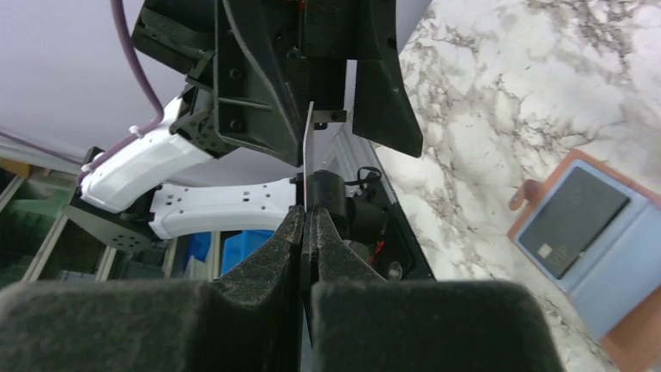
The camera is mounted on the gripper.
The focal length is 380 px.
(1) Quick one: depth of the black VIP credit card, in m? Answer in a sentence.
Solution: Seen from the camera, the black VIP credit card lies at a depth of 0.306m.
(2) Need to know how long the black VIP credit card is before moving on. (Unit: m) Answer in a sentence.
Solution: The longest side of the black VIP credit card is approximately 0.084m.
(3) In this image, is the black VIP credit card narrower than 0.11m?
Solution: yes
